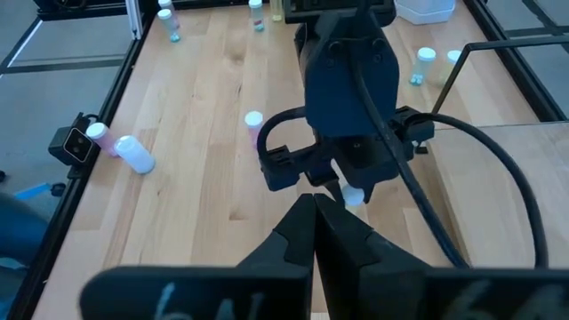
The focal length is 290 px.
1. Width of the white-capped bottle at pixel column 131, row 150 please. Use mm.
approximately 33 mm
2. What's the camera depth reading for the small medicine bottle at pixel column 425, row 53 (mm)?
approximately 464 mm
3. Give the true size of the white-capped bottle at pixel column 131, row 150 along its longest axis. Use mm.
approximately 65 mm
